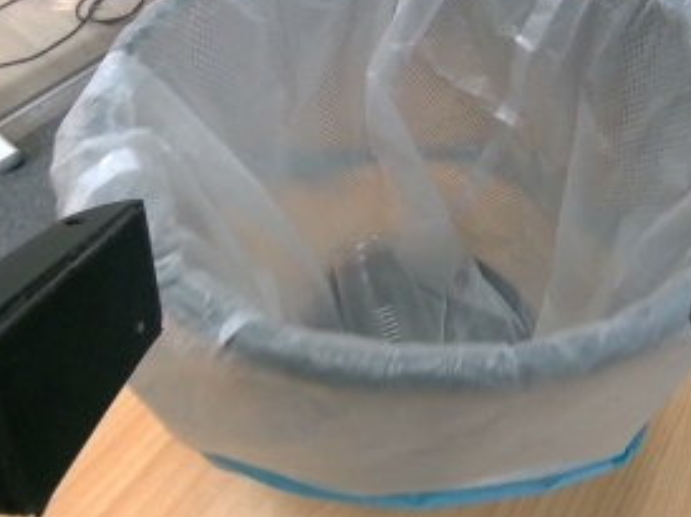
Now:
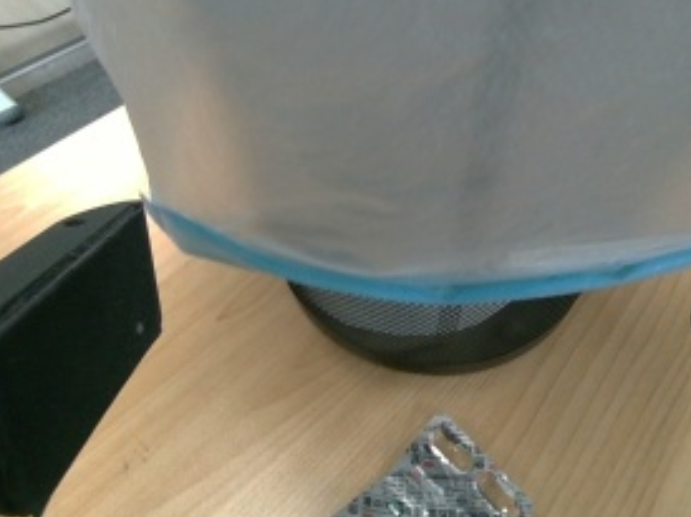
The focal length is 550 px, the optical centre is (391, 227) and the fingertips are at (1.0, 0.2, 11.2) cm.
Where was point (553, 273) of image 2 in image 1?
[496, 485]
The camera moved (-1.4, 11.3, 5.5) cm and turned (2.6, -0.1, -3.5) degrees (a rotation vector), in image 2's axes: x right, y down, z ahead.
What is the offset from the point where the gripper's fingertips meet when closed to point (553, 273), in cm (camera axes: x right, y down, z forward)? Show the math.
Same point in image 1: (496, 485)
Lens distortion: small
Corrected for the turn = (496, 485) rotated by (-2.6, 0.1, 3.5) degrees = (482, 522)
Parallax in y = 522 - 273 = 249 px
Pixels from centre = 522 - 227 = 295 px
Depth = (focal length × move down - pixels from centre × move ahead) / parallax = (550 × 11.3 - 295 × 5.5) / 249 = (6215 - 1622.5) / 249 = 4592.5 / 249 = 18.4 cm
Right of the camera = (x - centre x) × depth / focal length = (553 - 391) × 18.4 / 550 = 5.4 cm
Down from the camera = (y - centre y) × depth / focal length = (273 - 227) × 18.4 / 550 = 1.5 cm
From the fingertips = (right, down, depth) - fingertips = (5.4, 1.5, 18.4) - (1.0, 0.2, 11.2) = (4.4, 1.3, 7.2) cm
Between the fingers? no
